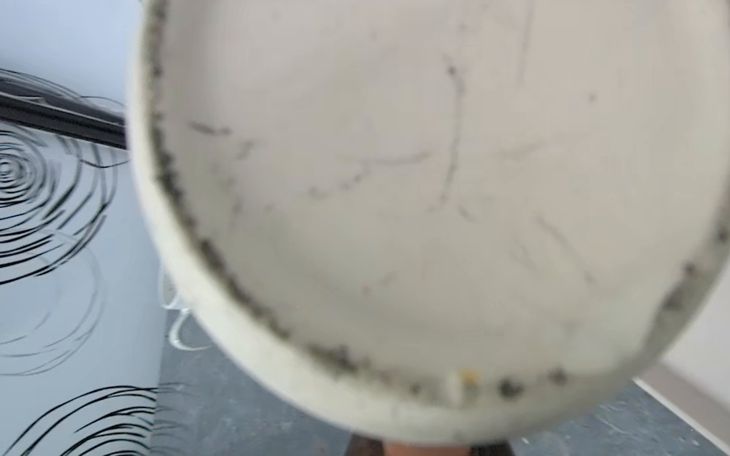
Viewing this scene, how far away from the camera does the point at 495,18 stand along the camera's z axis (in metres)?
0.06

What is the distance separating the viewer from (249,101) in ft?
0.21

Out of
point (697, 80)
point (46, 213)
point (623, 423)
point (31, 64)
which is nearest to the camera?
point (697, 80)

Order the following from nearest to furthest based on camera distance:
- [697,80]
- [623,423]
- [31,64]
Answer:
[697,80]
[623,423]
[31,64]

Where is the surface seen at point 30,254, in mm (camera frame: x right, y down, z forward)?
(-510, 33, 780)

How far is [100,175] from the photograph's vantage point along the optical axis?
856 millimetres

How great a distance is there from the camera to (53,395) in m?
0.76

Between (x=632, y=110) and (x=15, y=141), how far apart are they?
3.131ft

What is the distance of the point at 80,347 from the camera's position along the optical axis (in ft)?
2.60

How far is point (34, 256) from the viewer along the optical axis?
78.3 centimetres

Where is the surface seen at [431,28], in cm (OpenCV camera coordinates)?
(1.0, -2.8, 6.4)

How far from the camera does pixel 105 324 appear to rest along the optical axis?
0.82m

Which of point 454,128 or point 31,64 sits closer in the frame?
point 454,128

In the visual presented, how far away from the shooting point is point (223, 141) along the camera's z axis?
0.06 m

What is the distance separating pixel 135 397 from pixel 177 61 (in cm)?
87.1

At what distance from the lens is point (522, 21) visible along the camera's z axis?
0.06 m

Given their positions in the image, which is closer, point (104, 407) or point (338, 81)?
point (338, 81)

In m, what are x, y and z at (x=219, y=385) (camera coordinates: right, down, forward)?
(-0.167, 0.172, 0.580)

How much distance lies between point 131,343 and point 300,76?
0.87m

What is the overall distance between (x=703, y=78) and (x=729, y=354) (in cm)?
16.0

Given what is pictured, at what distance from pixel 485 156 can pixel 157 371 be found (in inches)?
35.14

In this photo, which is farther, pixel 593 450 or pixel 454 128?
pixel 593 450

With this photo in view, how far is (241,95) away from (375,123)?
19mm
